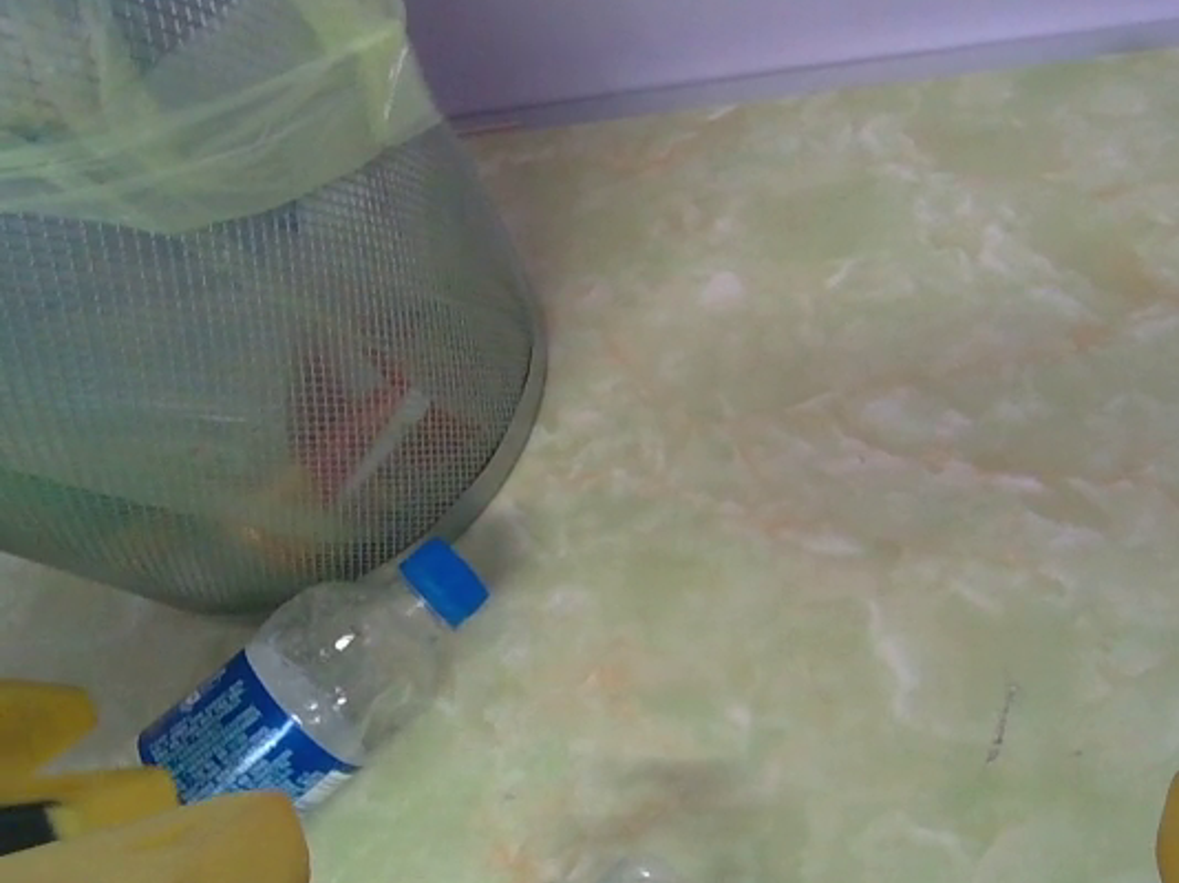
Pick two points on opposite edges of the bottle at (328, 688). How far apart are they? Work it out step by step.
Real size ~ 5.7 cm
Endpoints: (267, 620), (379, 745)
Size in pixels = sqrt((379 - 267)**2 + (745 - 620)**2) = 168 px
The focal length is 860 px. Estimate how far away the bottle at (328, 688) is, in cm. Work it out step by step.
Depth = focal length * real size / size in pixels = 860 * 5.7 / 168 = 29.2 cm
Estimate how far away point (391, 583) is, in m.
0.30
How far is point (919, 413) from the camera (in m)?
0.33
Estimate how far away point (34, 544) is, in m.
0.24
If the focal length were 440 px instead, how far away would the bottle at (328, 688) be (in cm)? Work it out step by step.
Depth = focal length * real size / size in pixels = 440 * 5.7 / 168 = 14.9 cm
